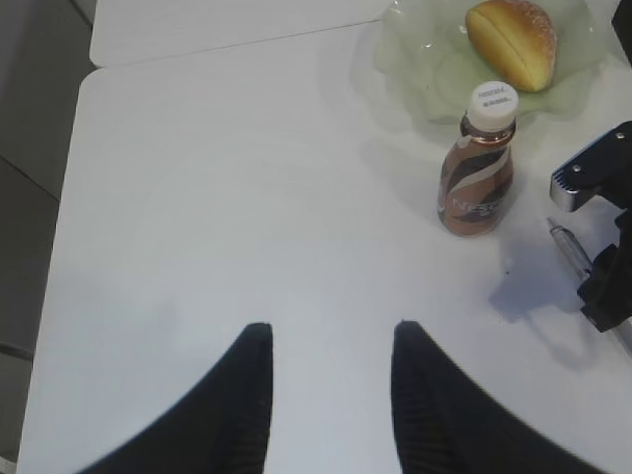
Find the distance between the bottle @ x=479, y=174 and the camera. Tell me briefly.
I'd estimate 38.2 cm.
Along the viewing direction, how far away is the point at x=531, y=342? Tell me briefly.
Roughly 42.2 cm from the viewpoint.
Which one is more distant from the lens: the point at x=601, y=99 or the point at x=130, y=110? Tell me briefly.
The point at x=130, y=110 is deeper.
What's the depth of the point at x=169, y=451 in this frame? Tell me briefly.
Looks like 7.1 cm.
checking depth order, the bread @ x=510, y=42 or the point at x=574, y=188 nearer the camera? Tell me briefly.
The point at x=574, y=188 is closer.
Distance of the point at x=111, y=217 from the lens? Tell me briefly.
Roughly 54.3 cm from the viewpoint.
